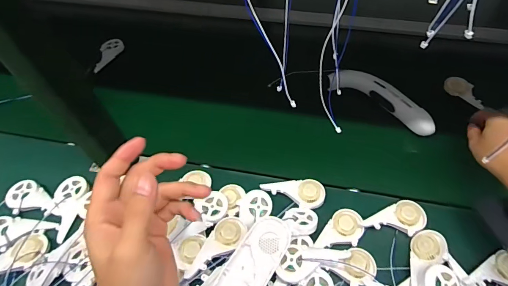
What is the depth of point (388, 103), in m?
0.582
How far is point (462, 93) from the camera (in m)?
0.612
